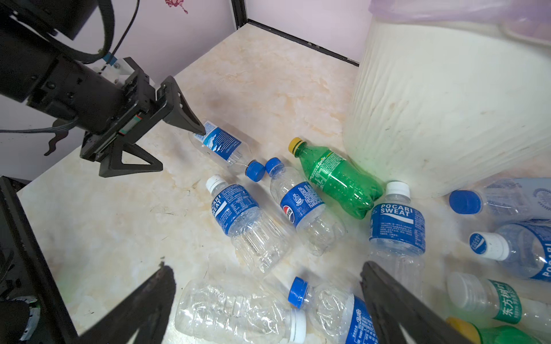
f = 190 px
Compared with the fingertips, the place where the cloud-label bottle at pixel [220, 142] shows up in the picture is higher.
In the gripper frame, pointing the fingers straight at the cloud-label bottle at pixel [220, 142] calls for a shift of 7.9 cm left and 3.5 cm down.
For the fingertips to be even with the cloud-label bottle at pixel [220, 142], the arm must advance 25.7 cm.
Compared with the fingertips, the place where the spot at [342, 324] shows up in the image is lower.
